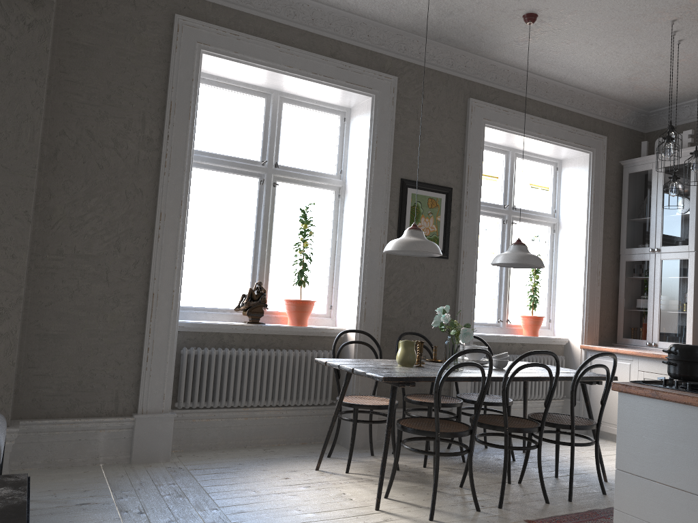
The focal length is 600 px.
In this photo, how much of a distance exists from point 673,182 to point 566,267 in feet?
5.79

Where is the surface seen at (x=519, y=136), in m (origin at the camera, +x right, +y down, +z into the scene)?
(1.35, -1.17, 5.63)

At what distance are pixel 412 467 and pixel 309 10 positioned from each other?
3.42m

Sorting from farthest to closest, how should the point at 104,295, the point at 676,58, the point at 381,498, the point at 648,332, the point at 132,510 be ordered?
the point at 648,332
the point at 676,58
the point at 104,295
the point at 381,498
the point at 132,510

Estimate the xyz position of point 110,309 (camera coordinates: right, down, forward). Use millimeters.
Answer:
(-1688, 306, 3846)

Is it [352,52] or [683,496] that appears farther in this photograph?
[352,52]

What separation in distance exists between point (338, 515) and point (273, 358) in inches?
61.1

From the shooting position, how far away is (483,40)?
192 inches

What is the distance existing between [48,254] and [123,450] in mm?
1318

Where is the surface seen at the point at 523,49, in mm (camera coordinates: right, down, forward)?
(1227, -1760, 5004)

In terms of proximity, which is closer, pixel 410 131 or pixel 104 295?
pixel 104 295

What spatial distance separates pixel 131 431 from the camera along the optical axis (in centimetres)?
386

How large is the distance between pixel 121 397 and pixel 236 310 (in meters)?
1.02

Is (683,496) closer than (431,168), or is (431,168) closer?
(683,496)

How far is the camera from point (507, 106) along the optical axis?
18.2 ft

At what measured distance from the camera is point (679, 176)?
5676 mm

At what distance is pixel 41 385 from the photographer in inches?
144

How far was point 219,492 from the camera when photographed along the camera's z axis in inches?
134

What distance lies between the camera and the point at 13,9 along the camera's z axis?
3.45 m

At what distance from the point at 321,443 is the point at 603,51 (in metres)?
3.90

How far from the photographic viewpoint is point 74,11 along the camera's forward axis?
379 centimetres

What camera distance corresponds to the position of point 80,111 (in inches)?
149

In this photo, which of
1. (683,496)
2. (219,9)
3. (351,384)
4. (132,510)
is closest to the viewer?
(683,496)
